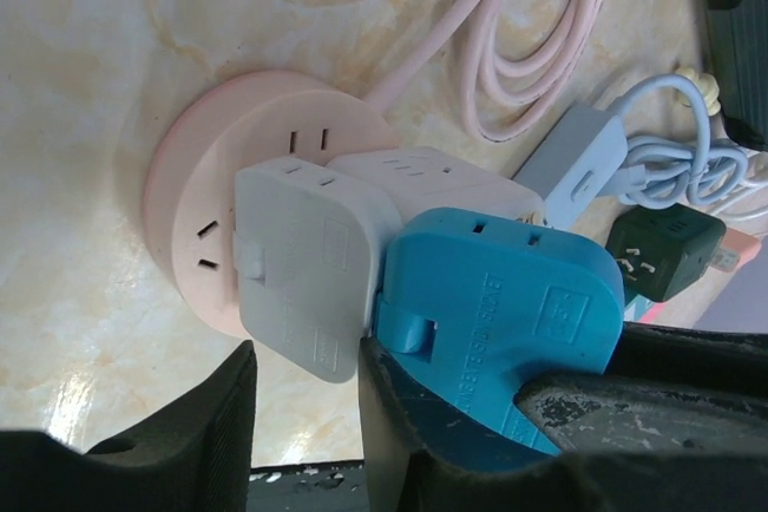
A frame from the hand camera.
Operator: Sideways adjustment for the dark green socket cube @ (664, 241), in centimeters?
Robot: right 26.2
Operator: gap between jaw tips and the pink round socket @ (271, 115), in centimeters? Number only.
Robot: 7.4
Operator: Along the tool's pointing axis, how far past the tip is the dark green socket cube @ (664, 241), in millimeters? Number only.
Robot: 184
